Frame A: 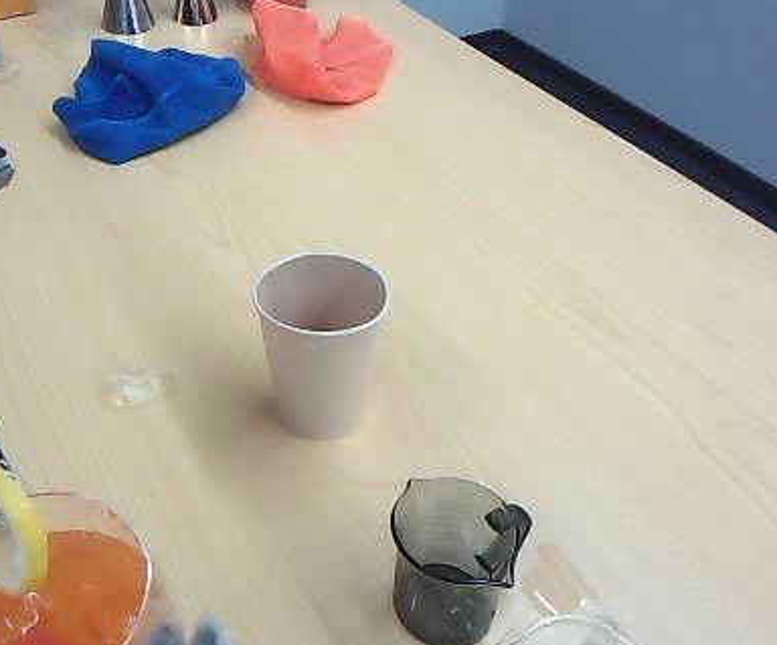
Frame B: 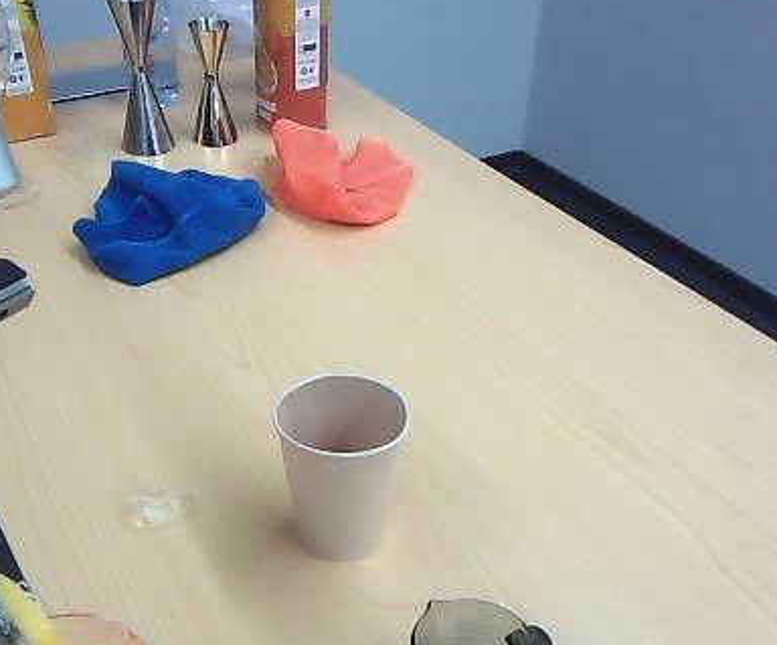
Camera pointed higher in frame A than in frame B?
no

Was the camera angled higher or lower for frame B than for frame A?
higher

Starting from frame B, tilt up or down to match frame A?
down

